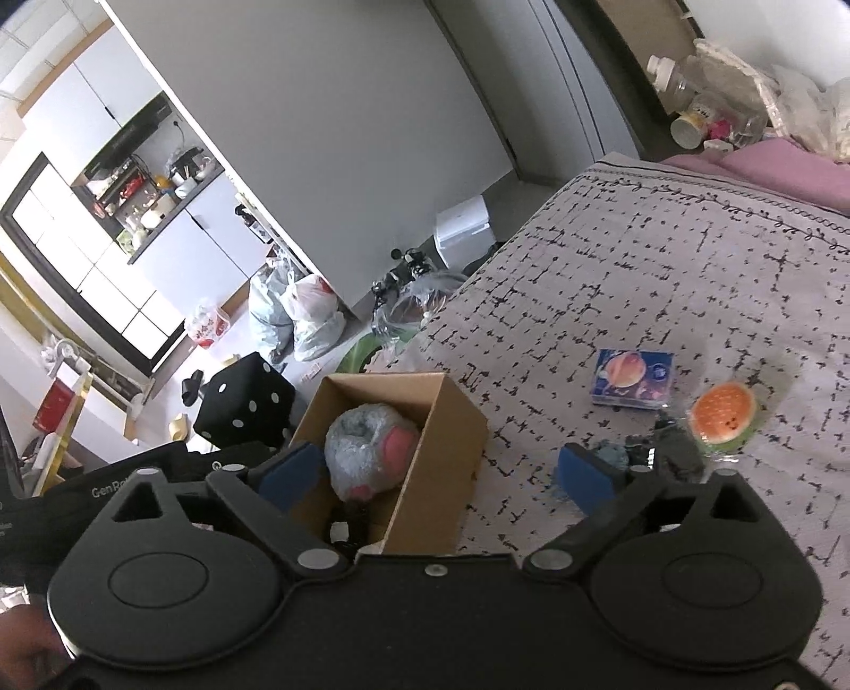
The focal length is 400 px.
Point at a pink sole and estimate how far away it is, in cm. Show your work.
Pixel: (400, 452)
Edge pixels: (388, 477), (404, 428)
Apparent span = sqrt((404 - 388)^2 + (477 - 428)^2) = 52 px
Real span ≈ 4.8 cm
Depth = focal length * real span / apparent span = 400 * 4.8 / 52 = 36.9 cm
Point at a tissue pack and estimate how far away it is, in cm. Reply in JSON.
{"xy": [632, 380], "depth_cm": 30.6}
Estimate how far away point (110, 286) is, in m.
2.121
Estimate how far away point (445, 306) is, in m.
0.513
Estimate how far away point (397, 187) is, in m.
1.344
